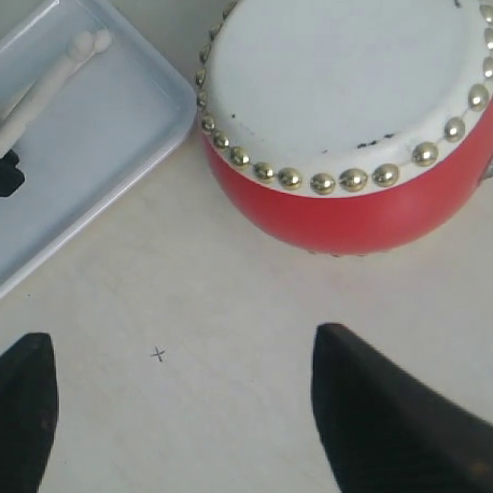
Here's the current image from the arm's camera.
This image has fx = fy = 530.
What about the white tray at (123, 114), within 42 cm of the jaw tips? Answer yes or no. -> yes
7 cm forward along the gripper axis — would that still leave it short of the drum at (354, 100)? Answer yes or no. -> yes
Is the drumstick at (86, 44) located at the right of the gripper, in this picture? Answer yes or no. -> no
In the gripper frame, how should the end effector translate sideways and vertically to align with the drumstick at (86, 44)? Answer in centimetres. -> left: 6.4 cm, then up: 5.7 cm
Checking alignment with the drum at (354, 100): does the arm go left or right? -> right
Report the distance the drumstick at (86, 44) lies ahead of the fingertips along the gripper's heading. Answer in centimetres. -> 32.3 cm
